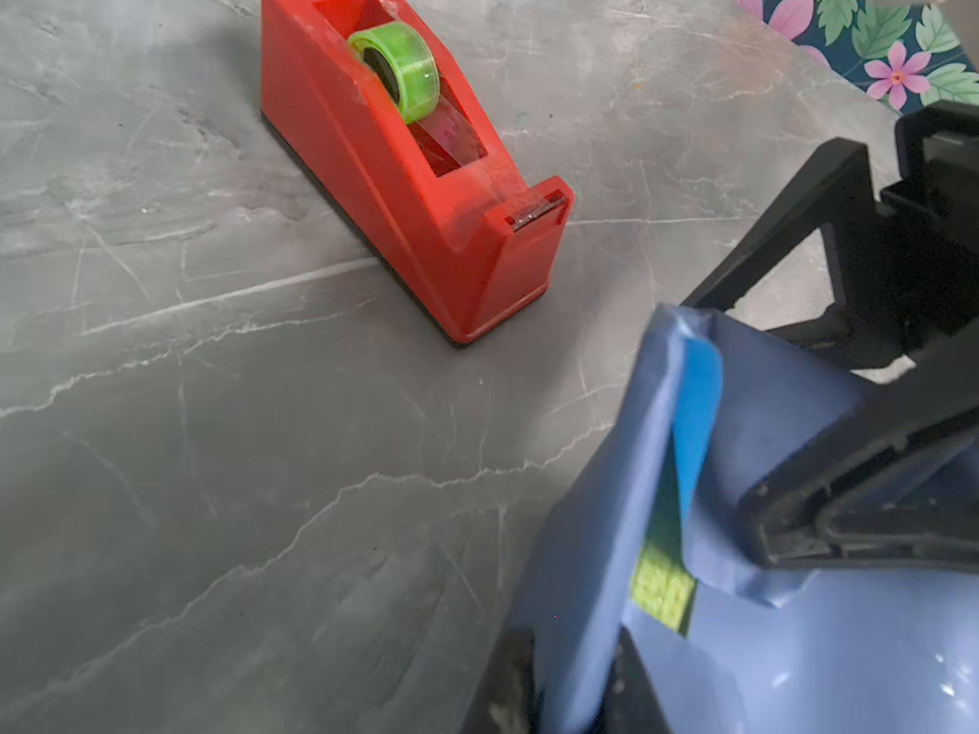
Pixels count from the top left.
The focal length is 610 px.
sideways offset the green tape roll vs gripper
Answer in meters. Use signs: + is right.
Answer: -0.066
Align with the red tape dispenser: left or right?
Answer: left
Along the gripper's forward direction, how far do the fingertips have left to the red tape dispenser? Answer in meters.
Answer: 0.185
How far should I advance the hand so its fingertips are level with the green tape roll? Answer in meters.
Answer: 0.199
